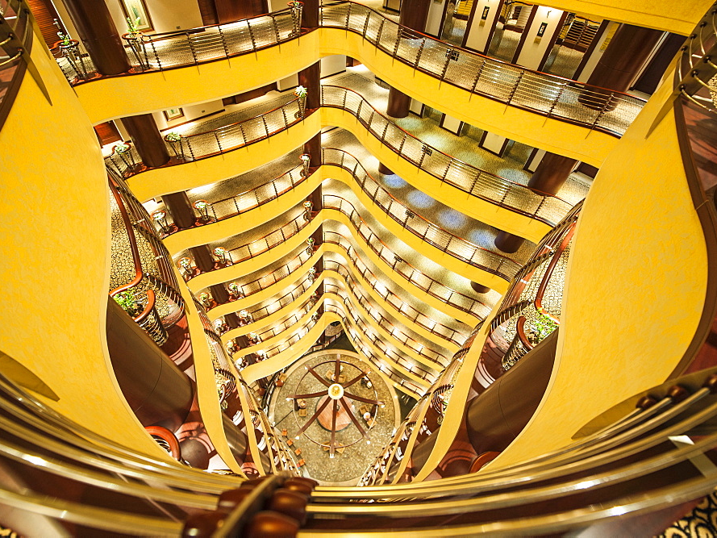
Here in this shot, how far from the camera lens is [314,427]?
557 inches

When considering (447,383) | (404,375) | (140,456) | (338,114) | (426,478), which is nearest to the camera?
(140,456)

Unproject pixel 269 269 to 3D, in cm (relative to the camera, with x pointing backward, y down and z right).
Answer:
(-1328, 0, -356)

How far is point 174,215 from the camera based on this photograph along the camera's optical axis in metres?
8.42

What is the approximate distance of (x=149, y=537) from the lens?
43.1 inches

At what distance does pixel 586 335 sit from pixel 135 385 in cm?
459

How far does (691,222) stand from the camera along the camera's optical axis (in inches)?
85.0

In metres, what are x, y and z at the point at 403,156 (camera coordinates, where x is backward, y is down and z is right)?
(-8.59, -2.84, 1.11)

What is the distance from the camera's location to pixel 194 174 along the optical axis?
7604 millimetres

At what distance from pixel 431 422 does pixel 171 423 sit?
15.4 feet

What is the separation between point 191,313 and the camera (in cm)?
594

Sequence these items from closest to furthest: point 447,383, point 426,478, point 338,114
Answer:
point 426,478 → point 447,383 → point 338,114

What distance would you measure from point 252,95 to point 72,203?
32.6 ft

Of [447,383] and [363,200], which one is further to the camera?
[363,200]

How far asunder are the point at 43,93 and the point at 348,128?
8.36 meters

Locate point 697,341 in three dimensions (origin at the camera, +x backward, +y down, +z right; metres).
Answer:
(-1.89, 0.39, 1.79)

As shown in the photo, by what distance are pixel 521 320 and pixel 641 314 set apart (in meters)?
3.07

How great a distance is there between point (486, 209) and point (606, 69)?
3.03 metres

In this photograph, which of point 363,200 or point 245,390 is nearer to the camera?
point 245,390

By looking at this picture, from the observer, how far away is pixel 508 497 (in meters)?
1.06

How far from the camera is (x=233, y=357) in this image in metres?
13.1

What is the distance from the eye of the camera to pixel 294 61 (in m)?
7.58

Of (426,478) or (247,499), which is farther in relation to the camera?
(426,478)
